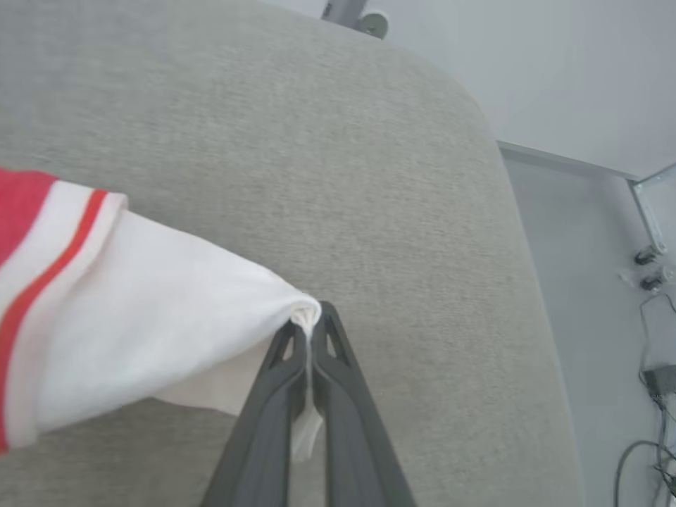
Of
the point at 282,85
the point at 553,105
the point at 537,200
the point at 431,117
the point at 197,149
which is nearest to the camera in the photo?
the point at 197,149

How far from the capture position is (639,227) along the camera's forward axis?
106.3 centimetres

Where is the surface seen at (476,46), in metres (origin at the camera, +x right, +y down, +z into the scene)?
(0.197, -0.297, 0.514)

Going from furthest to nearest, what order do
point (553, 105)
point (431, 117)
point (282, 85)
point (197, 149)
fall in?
point (553, 105), point (431, 117), point (282, 85), point (197, 149)

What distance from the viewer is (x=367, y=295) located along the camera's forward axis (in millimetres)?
191

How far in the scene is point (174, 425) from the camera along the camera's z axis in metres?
0.132

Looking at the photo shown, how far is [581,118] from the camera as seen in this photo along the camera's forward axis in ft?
2.374

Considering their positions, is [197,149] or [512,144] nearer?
[197,149]

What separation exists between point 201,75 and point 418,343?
0.200 m

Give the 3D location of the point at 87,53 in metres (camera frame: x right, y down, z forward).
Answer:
(-0.139, -0.111, 0.176)

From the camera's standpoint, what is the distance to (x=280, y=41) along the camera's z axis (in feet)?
0.804

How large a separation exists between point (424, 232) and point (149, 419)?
0.591 feet

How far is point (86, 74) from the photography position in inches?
6.70

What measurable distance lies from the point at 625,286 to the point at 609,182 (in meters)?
0.319

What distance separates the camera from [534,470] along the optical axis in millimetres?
200

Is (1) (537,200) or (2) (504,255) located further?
(1) (537,200)

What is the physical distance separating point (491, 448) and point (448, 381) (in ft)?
0.135

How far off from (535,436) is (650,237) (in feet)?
3.706

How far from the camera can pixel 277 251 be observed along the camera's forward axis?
0.578ft

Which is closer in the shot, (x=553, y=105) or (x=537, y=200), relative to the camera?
(x=553, y=105)

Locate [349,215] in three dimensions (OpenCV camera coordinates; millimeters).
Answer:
(6, -22, 206)

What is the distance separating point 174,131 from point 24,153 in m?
0.069

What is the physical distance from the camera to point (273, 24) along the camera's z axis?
0.818 feet
